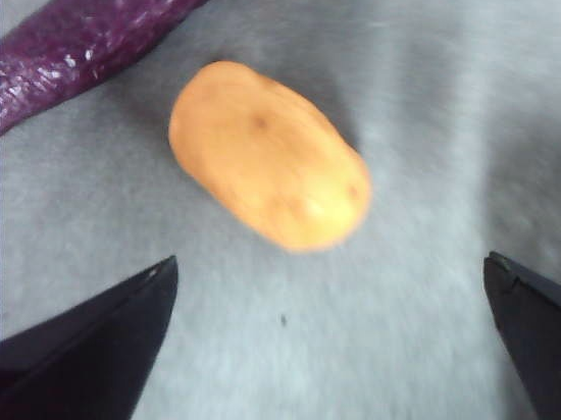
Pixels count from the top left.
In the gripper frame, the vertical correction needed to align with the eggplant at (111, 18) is 7 cm up.
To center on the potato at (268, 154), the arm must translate left.
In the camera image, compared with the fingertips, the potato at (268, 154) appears higher.
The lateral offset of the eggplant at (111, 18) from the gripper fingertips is 9 cm to the left.
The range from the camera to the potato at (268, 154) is 18 cm.
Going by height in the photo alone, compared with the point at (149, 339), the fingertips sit higher.
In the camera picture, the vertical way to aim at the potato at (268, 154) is up.
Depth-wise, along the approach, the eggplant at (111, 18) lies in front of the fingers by 9 cm.
